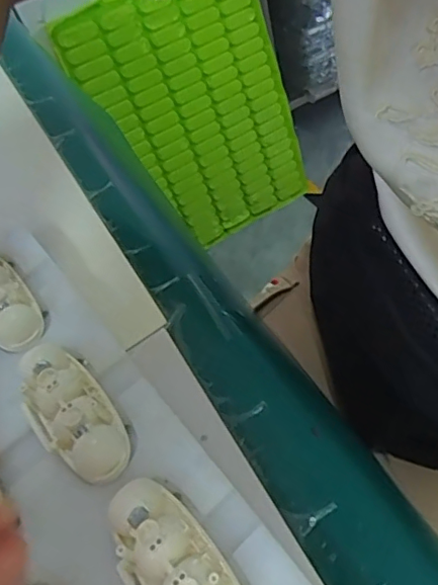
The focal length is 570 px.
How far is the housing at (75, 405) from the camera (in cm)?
21.5
